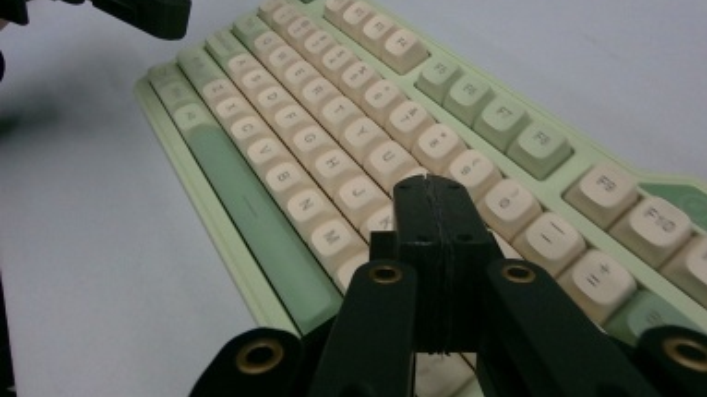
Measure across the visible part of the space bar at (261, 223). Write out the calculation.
True size: about 1.8 cm
Edges: (241, 236), (281, 212)
Size in pixels = sqrt((281 - 241)^2 + (236 - 212)^2) = 47 px
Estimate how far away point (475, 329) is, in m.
0.08
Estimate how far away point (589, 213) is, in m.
0.14
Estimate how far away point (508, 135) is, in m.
0.16
